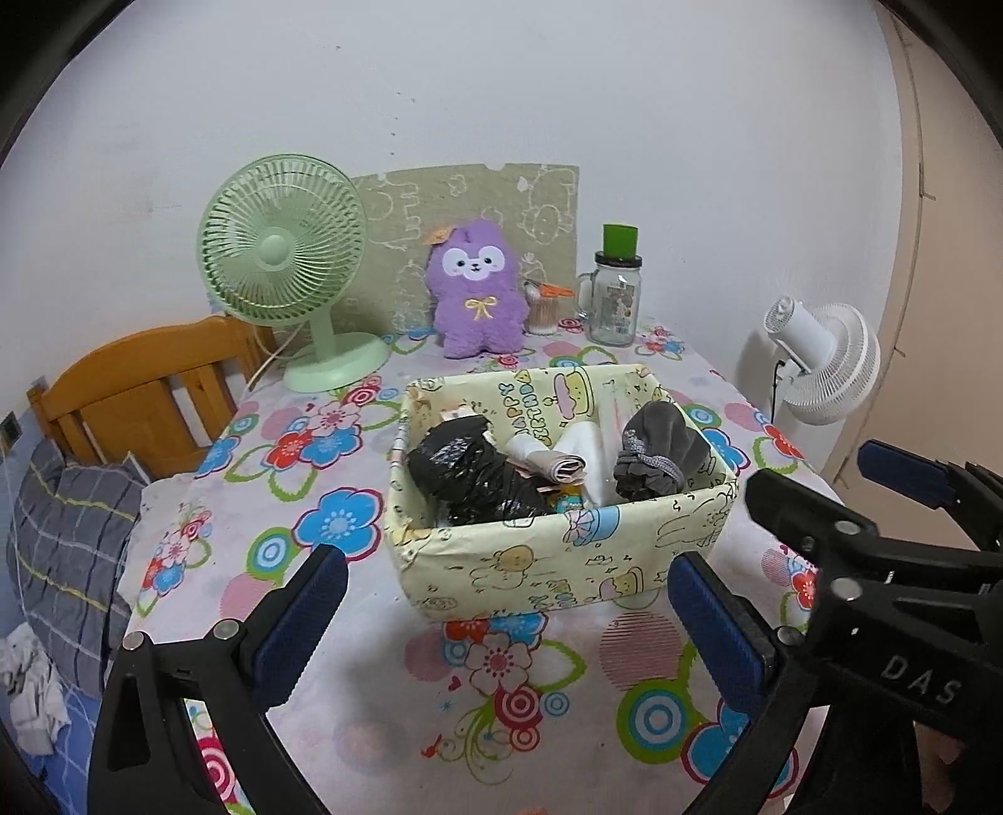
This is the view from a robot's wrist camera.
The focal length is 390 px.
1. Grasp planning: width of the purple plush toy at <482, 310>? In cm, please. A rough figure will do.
Just about 12 cm.
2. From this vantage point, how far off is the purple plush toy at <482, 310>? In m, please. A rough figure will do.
I'd say 0.52 m.
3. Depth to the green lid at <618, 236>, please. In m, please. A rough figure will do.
Close to 0.48 m.
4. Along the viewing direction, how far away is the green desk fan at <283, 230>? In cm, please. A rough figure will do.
32 cm or so.
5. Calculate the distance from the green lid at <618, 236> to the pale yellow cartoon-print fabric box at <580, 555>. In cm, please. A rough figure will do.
I'd say 47 cm.
